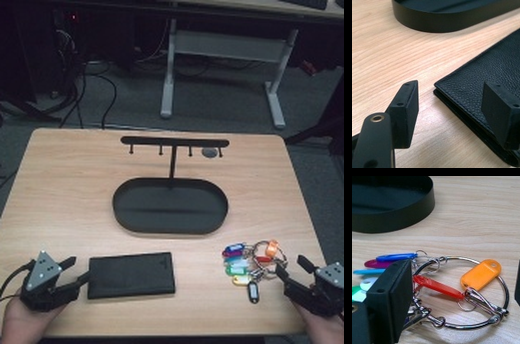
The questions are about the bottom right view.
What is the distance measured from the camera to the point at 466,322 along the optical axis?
15.5 centimetres

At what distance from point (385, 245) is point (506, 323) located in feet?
0.553

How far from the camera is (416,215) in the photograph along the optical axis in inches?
10.67

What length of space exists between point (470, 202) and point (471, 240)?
0.101m

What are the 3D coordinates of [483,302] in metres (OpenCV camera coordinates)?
(0.040, 0.036, 0.159)

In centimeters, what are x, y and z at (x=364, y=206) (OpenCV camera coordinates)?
(-11.9, -8.9, 33.1)

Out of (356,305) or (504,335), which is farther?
(504,335)

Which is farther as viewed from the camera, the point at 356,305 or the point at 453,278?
the point at 453,278

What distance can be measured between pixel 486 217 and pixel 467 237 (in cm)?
5.4

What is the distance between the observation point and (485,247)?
0.224 meters

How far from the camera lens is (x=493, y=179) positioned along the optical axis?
0.375 metres

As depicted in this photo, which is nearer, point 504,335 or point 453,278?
point 504,335

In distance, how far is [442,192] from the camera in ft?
1.144

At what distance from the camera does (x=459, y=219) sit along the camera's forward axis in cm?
27.5

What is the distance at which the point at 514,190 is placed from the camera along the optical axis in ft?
1.082

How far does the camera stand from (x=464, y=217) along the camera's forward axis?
0.277 meters

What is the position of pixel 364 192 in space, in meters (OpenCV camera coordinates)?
(-0.134, -0.128, 0.376)

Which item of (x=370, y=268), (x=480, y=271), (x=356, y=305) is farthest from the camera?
(x=370, y=268)

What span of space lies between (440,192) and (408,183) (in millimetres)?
66

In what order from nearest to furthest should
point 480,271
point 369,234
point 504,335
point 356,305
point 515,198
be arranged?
point 356,305
point 504,335
point 480,271
point 369,234
point 515,198

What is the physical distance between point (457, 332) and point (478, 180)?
32.1 centimetres

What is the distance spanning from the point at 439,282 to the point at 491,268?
5.4cm

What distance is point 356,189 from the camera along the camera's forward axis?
389 millimetres
